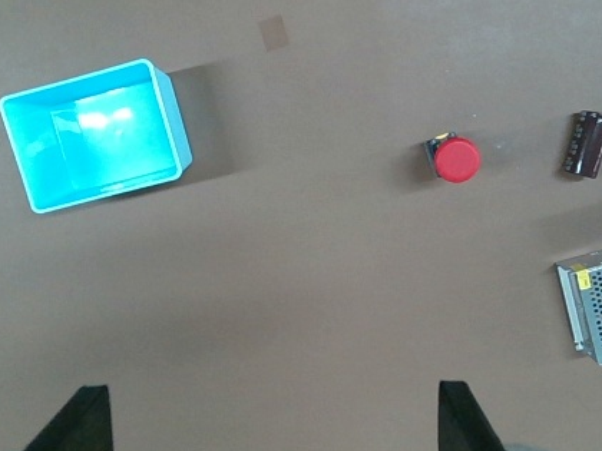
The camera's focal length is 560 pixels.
To grasp the red button, the gripper must open about 3.8 cm.
The distance between the lens and the red button is 47.0 cm.
